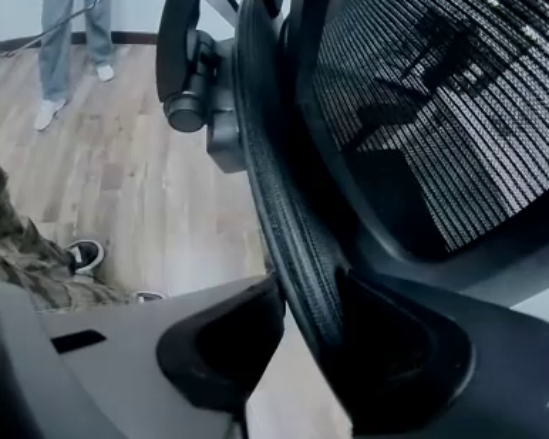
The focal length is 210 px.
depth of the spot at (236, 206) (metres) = 0.997
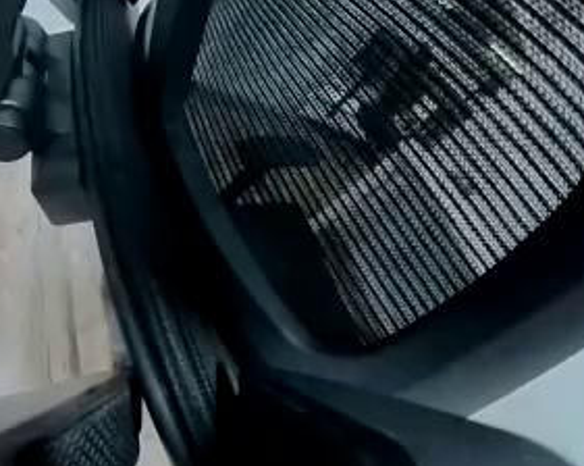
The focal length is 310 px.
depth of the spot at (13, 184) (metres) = 0.764
